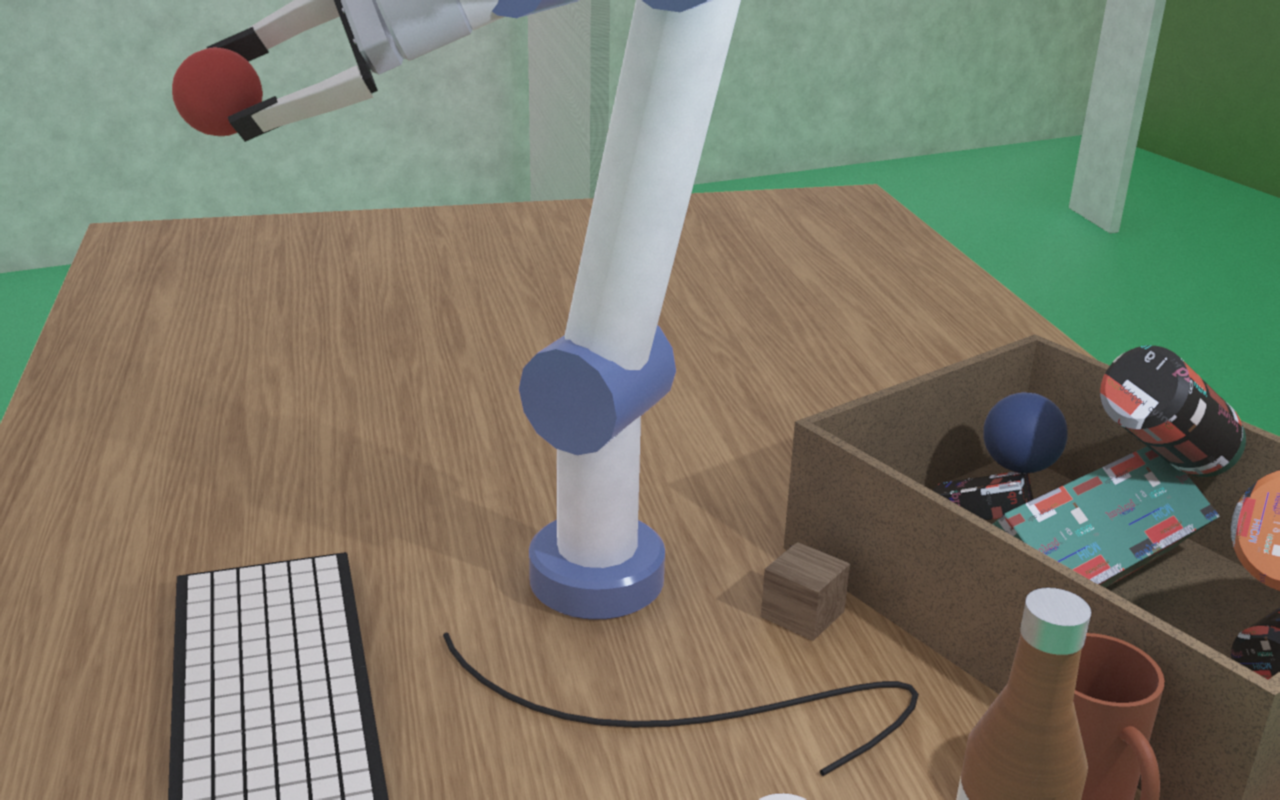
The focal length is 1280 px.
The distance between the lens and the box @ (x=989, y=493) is 100.5cm.
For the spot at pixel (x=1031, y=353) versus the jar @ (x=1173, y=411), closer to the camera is the jar @ (x=1173, y=411).
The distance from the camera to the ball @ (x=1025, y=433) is 102.6cm.
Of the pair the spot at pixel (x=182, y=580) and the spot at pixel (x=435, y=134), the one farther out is the spot at pixel (x=435, y=134).
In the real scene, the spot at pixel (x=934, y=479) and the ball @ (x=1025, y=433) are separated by 13.9cm, point to point.
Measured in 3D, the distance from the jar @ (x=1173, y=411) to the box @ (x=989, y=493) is 15.7cm.
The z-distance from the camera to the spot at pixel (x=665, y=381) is 94.4cm.
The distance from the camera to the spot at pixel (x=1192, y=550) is 107.4cm.
